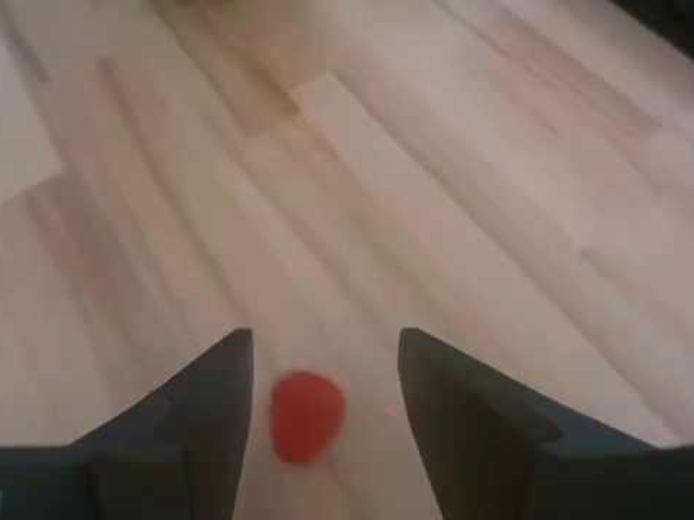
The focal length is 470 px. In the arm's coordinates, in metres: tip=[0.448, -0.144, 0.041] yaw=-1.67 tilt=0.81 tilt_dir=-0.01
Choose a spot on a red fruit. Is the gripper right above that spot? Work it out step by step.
Red fruit: pixel (307, 406)
Where the gripper would land: (335, 383)
Offset right in the image ~ -0.009 m
Offset up in the image ~ -0.007 m
Image right, in the arm's axes = (cos(yaw), sin(yaw)) = (cos(-1.67), sin(-1.67)) = (-0.099, -0.995)
Image up, in the arm's axes = (-sin(yaw), cos(yaw)) = (0.995, -0.099)
Move = offset right * image right + offset up * image up = -0.009 * (-0.099, -0.995) + (-0.007) * (0.995, -0.099) = (-0.006, 0.010) m
New position = tip + move = (0.448, -0.144) + (-0.006, 0.010) = (0.442, -0.134) m
Length of the move = sqrt((-0.006)**2 + 0.010**2) = 0.012 m
Lined up (within 0.02 m)? 0.012 < 0.02, so yes
